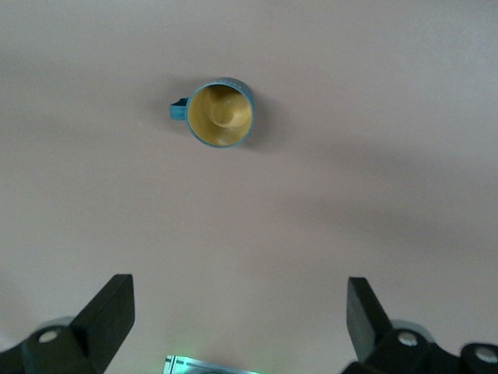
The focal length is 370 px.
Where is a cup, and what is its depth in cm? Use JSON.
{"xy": [218, 113], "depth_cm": 53.1}
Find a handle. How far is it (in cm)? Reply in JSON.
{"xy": [176, 108], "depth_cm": 44.9}
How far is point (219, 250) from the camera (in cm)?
59.6
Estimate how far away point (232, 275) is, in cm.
60.9
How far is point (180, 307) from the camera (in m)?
0.63
